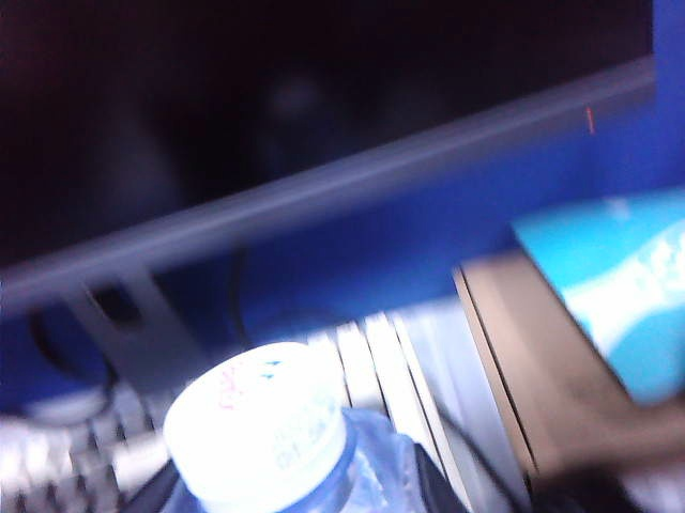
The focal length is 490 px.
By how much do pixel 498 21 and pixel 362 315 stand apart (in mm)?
286

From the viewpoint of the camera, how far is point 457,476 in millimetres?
249

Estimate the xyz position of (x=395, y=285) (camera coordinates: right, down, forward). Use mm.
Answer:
(39, 26, 404)

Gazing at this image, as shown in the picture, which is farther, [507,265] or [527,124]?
[507,265]

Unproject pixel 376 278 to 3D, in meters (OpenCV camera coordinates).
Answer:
(0.023, 0.019, 0.398)

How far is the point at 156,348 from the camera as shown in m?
0.361

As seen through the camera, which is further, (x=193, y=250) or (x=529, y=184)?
(x=529, y=184)

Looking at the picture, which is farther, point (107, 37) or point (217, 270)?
point (217, 270)

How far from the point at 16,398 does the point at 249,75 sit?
42.1 cm

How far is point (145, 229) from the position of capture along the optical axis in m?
0.207

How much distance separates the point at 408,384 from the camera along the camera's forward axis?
28.4 cm

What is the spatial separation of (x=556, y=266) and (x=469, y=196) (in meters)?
0.082

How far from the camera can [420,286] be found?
1.326 feet

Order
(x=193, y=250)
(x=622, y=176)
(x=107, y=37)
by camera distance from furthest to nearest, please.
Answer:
(x=622, y=176)
(x=193, y=250)
(x=107, y=37)

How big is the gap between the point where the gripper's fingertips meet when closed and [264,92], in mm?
132

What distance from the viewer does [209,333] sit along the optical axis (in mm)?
420

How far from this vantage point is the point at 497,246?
0.384 meters

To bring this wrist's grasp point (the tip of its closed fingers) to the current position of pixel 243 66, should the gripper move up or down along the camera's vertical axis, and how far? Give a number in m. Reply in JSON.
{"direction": "up", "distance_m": 0.105}

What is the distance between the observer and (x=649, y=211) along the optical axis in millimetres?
300

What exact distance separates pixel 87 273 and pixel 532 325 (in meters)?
0.263

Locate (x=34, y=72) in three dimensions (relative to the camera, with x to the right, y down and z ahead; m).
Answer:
(-0.110, -0.064, 0.171)

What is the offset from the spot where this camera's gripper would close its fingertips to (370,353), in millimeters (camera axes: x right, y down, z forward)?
(23, 26, 214)

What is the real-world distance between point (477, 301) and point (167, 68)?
0.264 m

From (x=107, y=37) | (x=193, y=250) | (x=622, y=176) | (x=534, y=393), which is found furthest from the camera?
(x=622, y=176)

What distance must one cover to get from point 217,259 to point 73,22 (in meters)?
0.226

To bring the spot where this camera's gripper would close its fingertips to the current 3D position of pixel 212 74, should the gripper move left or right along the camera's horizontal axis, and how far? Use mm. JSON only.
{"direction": "left", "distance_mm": 40}

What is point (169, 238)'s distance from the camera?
211mm
